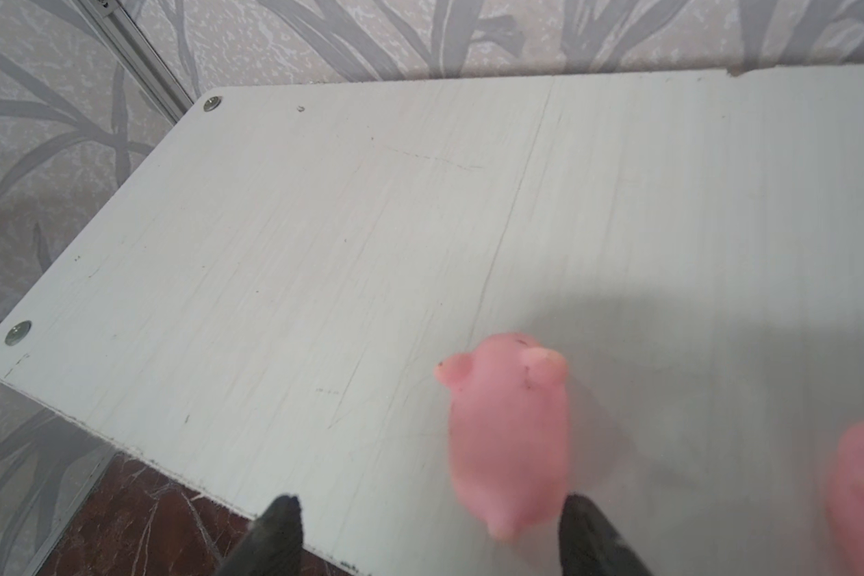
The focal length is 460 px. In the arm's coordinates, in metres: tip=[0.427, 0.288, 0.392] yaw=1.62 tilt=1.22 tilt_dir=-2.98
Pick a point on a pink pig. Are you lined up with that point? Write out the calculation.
Pink pig: at (503, 381)
Going straight down, the gripper lands at: (458, 551)
Error right in the picture: about 0.019 m
Error up in the picture: about 0.028 m
Picture right, in the arm's axes = (cos(yaw), sin(yaw)) = (cos(1.62), sin(1.62)) = (-0.049, 0.999)
Picture up, in the arm's axes = (-sin(yaw), cos(yaw)) = (-0.999, -0.049)
Move = error right * picture right + error up * picture up = 0.019 * (-0.049, 0.999) + 0.028 * (-0.999, -0.049) = (-0.029, 0.018) m
Goal = tip + move = (0.427, 0.288) + (-0.029, 0.018) = (0.398, 0.306) m
Length of the move = sqrt((-0.029)^2 + 0.018^2) = 0.034 m
Lined up (within 0.02 m)? 0.034 >= 0.02, so no
